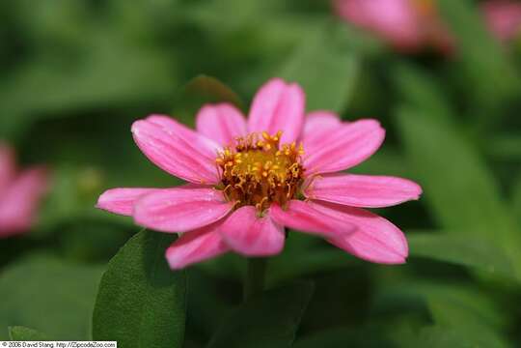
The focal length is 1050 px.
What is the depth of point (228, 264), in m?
0.19
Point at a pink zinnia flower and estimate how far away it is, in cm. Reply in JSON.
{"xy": [265, 180], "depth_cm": 16.2}
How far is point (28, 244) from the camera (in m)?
0.23
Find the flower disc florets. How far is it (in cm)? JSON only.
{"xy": [260, 171], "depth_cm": 16.4}
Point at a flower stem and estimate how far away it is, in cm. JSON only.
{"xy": [255, 276], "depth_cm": 15.7}
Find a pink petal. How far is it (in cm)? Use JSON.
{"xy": [362, 189], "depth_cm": 15.9}
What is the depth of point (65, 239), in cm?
21.9
